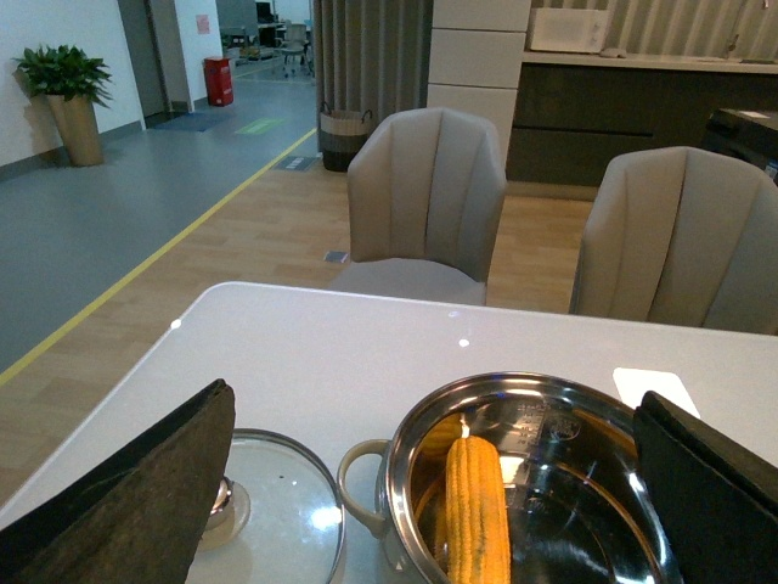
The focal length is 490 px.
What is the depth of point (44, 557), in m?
0.056
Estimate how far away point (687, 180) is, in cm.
111.3
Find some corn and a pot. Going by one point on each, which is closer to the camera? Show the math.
Corn: at (477, 514), depth ≈ 34.7 cm
Pot: at (585, 523), depth ≈ 41.5 cm
Compare the depths: 34.7 < 41.5
Closer to the camera: corn
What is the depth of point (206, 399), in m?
0.089
